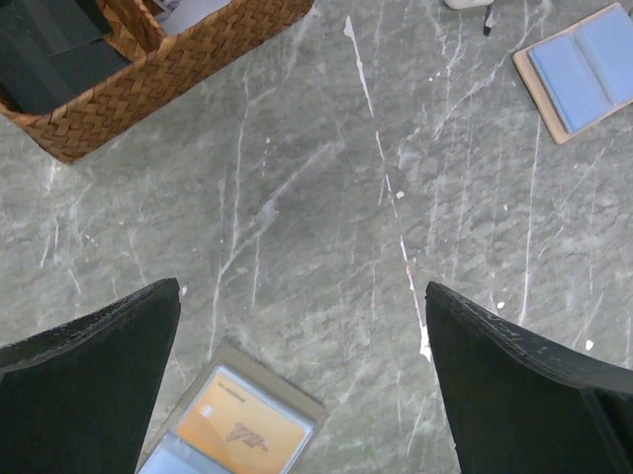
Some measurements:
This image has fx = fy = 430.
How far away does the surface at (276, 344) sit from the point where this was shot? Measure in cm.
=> Around 35.1 centimetres
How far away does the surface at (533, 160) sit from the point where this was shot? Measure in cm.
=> Around 42.9 centimetres
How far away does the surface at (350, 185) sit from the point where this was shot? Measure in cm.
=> Around 38.2 centimetres
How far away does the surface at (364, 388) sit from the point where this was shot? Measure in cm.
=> Around 36.3 centimetres
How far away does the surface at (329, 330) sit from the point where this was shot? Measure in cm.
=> Around 36.2 centimetres
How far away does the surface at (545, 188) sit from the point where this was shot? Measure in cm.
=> Around 42.8 centimetres
